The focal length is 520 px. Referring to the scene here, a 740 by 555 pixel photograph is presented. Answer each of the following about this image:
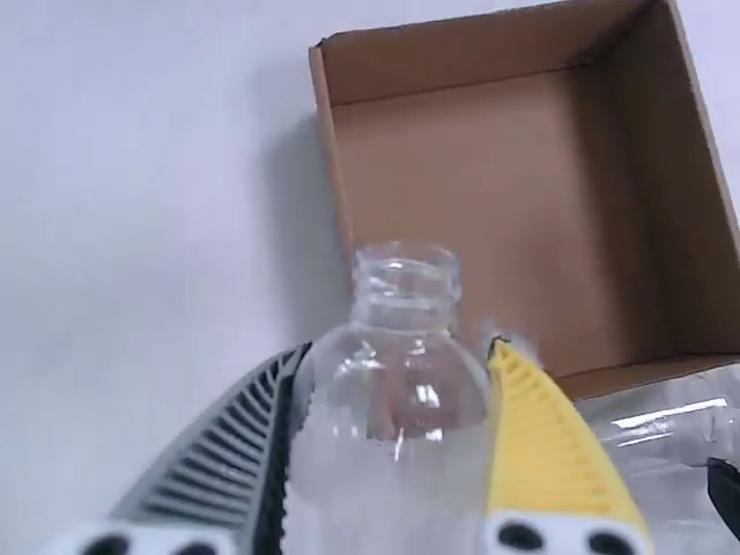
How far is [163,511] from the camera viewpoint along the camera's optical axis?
99mm

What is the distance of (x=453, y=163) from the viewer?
0.278 m

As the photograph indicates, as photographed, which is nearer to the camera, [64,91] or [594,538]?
[594,538]

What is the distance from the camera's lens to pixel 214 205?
0.269 metres

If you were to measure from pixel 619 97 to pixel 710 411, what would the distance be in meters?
0.165

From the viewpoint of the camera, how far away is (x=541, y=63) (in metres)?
0.276

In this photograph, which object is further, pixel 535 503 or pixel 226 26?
pixel 226 26

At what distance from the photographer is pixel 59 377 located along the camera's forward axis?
24.7cm

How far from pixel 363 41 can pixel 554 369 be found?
7.11 inches

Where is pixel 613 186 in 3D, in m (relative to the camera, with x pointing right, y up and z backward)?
(0.129, 0.049, -0.279)

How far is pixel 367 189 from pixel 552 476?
0.193 metres

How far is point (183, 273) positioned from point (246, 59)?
121 millimetres

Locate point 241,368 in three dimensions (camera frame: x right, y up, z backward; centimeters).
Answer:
(-6.4, -4.3, -25.3)

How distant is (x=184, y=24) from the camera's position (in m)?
0.287

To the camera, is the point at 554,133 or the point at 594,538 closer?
the point at 594,538

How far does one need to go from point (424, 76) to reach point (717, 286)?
17.2cm

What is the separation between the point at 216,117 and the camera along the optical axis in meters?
0.278

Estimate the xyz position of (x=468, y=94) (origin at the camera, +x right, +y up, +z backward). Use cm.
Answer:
(5.3, 10.0, -28.4)

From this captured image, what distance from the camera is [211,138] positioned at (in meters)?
0.276

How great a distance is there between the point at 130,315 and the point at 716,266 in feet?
0.911

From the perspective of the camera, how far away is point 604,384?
0.774 feet
